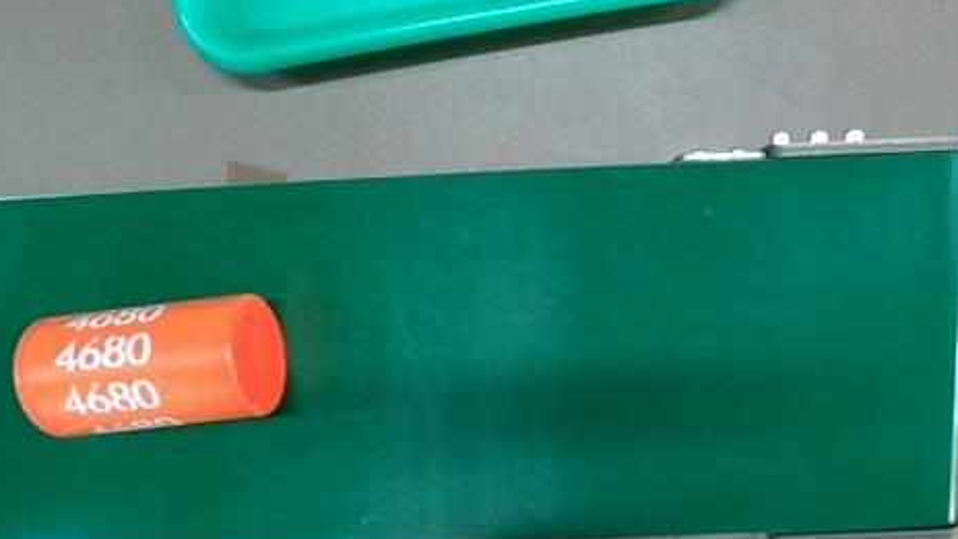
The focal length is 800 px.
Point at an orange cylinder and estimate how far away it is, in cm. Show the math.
Pixel: (151, 364)
Endpoints: (143, 309), (156, 426)
Span in the image = √((156 - 143)² + (426 - 309)²) = 118 px
Real span ≈ 4.3 cm
Distance = focal length × real span / span in the image = 800 × 4.3 / 118 = 29.2 cm
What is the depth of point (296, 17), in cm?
35.8
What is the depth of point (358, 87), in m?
0.365
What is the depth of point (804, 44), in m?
0.356
